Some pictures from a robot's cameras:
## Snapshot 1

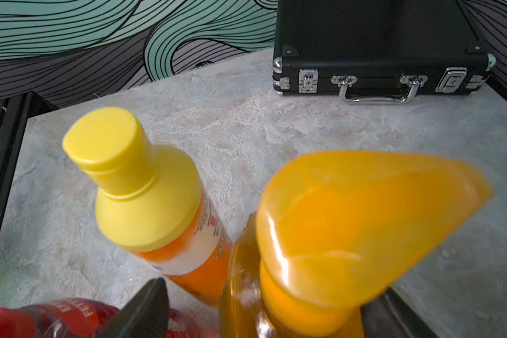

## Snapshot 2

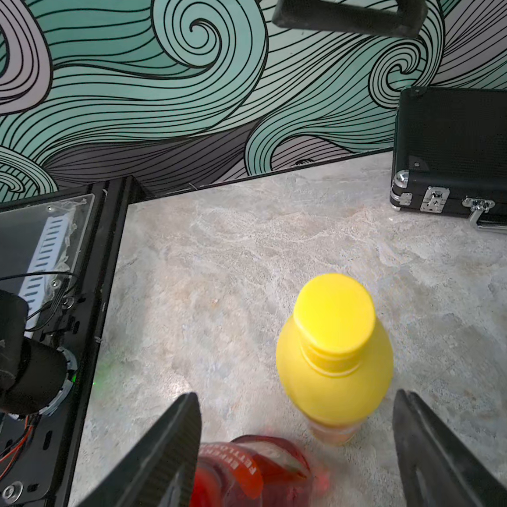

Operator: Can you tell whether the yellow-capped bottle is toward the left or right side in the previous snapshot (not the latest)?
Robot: Left
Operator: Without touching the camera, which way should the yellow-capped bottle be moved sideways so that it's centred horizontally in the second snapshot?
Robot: Left
